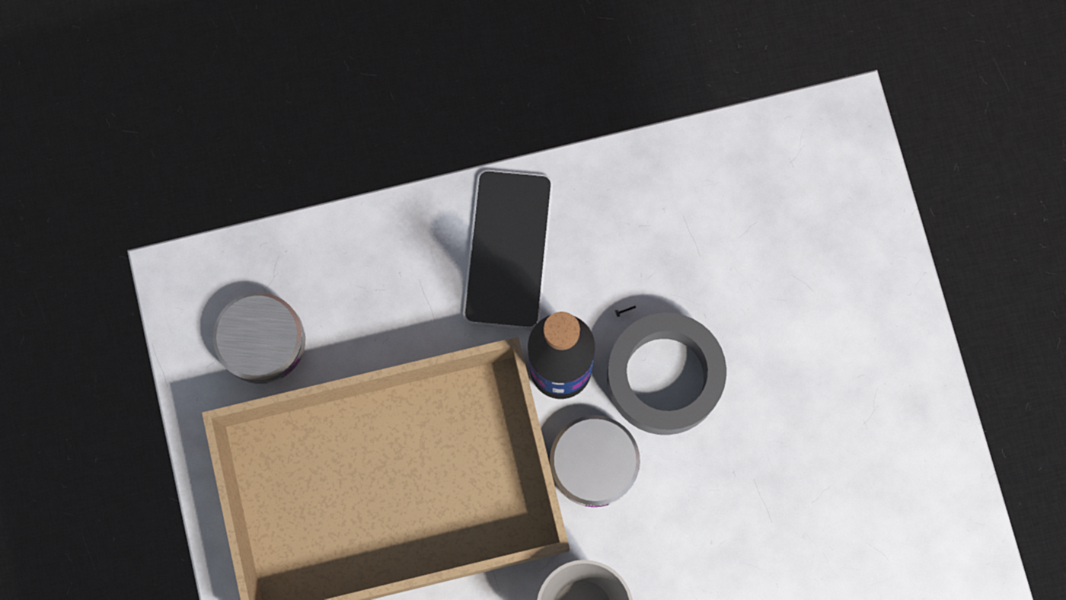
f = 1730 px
the bottle located at column 561, row 355 depth (from camera): 4.9 feet
nearer of pixel column 703, row 75 and pixel column 625, row 437: pixel column 625, row 437
Euclidean distance the can located at column 259, row 338 to the bottle located at column 561, row 355: 1.1 feet
pixel column 229, row 304 range from camera: 5.4 feet
the can located at column 259, row 338 observed depth: 5.4 feet
Distance (pixel column 563, row 578, pixel column 703, row 75): 3.8 feet
depth at pixel column 297, row 499: 5.4 feet
